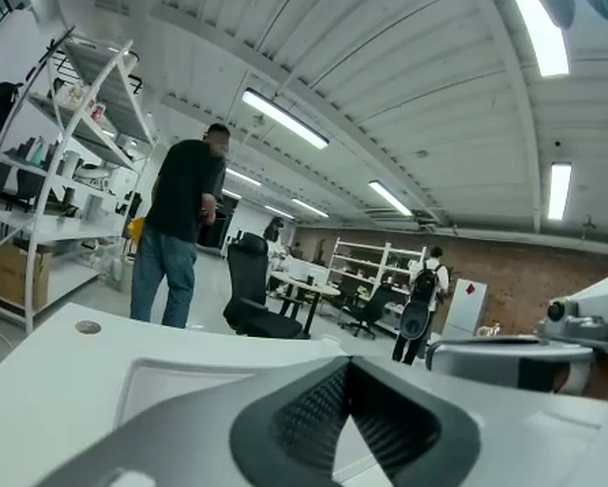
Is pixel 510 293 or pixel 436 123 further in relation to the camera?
pixel 510 293

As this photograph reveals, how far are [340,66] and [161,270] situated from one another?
1.83 metres

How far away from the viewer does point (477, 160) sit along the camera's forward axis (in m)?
1.49

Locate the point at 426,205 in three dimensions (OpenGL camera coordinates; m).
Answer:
(1.691, 0.571, -2.540)

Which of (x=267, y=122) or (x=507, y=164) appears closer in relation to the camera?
(x=507, y=164)

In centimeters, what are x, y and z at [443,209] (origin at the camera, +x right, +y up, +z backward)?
(213.4, 57.2, -269.6)

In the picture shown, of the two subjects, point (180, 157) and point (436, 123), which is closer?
point (180, 157)

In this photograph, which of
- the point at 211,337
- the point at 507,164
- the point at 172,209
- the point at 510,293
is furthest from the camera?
the point at 510,293

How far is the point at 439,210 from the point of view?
269.9cm

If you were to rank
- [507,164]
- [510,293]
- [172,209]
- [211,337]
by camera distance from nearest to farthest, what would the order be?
[211,337]
[172,209]
[507,164]
[510,293]

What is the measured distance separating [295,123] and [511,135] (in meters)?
1.90

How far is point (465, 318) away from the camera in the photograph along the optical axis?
1.77m

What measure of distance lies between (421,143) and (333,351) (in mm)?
2107

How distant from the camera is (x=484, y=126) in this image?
1126 mm

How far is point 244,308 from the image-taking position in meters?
1.15

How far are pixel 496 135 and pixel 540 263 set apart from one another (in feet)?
6.39

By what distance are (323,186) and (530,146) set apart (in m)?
2.88

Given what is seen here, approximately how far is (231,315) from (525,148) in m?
2.58

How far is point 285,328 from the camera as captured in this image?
125.0 cm

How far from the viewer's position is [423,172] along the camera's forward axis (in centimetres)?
213.5

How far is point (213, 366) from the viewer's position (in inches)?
10.53

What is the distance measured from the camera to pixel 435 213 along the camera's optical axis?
8.724ft

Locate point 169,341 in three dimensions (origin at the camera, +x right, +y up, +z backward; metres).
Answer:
(-0.242, -0.164, -0.322)
